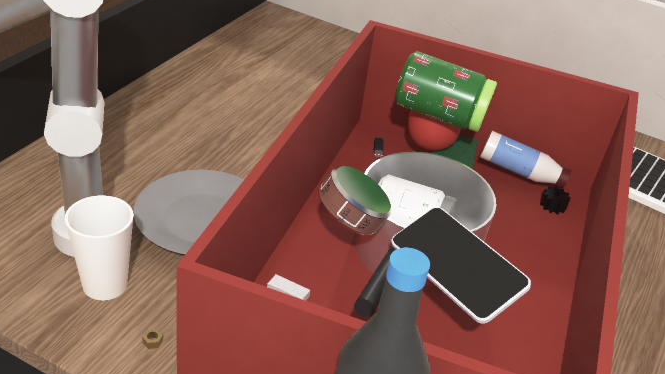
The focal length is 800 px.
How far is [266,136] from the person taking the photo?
4.021ft

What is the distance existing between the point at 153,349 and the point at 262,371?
157 mm

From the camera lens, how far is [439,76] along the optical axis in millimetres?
1059

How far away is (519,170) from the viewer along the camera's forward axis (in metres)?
1.162

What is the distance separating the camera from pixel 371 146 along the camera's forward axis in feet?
4.045

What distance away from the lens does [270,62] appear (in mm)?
1409

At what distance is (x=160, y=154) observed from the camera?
1.156 meters

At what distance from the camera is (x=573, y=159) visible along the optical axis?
119.8cm

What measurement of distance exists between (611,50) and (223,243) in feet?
2.693

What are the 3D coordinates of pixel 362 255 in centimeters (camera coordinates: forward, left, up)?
(101.5, -3.8, -8.8)

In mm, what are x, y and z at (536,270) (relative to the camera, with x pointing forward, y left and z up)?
(1048, -269, -110)

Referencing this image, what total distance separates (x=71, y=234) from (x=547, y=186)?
70.1 cm

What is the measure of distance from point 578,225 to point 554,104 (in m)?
0.179

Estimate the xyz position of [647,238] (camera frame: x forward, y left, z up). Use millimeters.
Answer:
(1137, -451, -74)

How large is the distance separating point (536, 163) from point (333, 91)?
0.320 meters

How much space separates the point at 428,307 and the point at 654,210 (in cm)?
44.3

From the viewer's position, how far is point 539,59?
139.3cm

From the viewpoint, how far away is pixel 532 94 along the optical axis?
1163 mm
